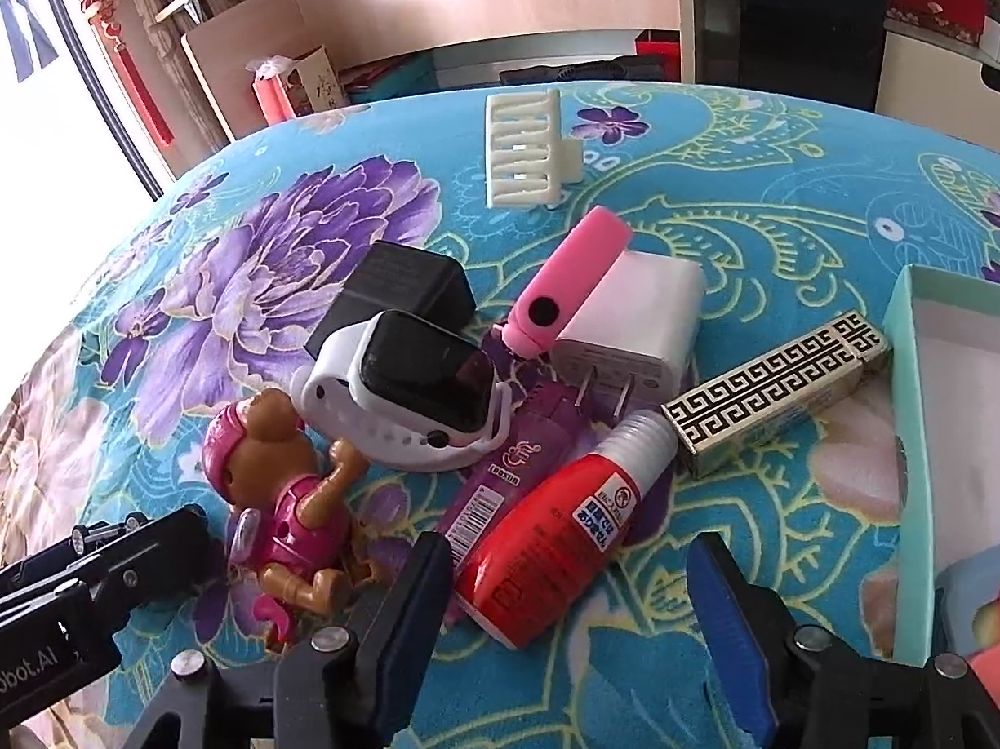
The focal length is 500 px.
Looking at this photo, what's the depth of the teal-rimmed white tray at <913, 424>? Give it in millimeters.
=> 109 mm
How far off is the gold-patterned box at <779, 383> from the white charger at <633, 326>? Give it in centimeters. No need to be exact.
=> 5 cm
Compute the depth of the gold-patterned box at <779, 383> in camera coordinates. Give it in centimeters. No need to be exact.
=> 14 cm
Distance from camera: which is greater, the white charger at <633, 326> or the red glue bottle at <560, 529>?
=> the white charger
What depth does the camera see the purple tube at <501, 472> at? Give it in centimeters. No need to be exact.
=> 14 cm
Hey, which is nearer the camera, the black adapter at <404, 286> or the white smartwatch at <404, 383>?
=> the white smartwatch
